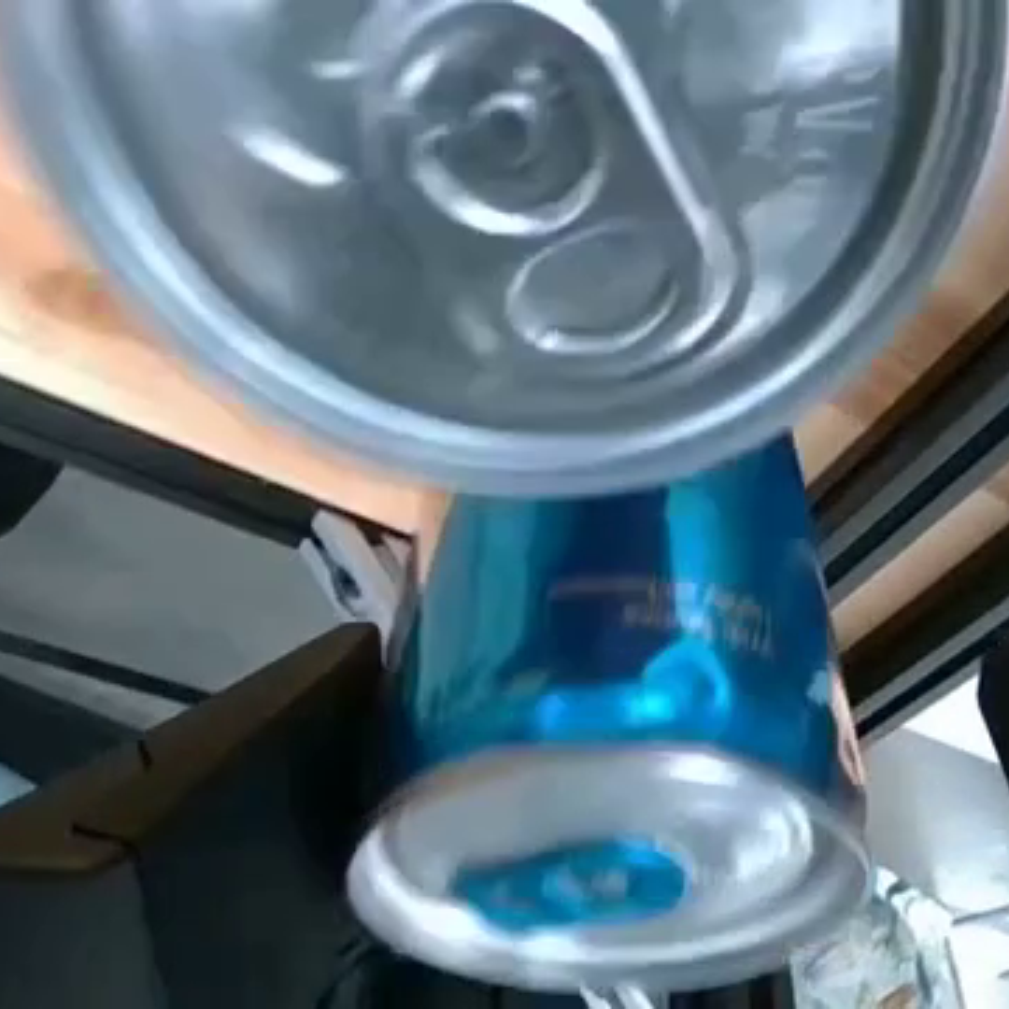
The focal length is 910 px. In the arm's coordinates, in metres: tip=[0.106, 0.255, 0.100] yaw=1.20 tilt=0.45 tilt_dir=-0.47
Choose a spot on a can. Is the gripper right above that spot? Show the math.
Can: pixel (536, 234)
Going straight down, the gripper lands at: (707, 658)
Error right in the image ≈ -0.015 m
Error up in the image ≈ 0.064 m
Image right, in the arm's axes = (cos(yaw), sin(yaw)) = (cos(1.20), sin(1.20)) = (0.362, 0.932)
Image up, in the arm's axes = (-sin(yaw), cos(yaw)) = (-0.932, 0.362)
Move = error right * image right + error up * image up = -0.015 * (0.362, 0.932) + 0.064 * (-0.932, 0.362) = (-0.065, 0.009) m
Goal = tip + move = (0.106, 0.255) + (-0.065, 0.009) = (0.041, 0.264) m
Distance to move = sqrt((-0.065)^2 + 0.009^2) = 0.066 m
Lined up (within 0.02 m)? 0.066 >= 0.02, so no
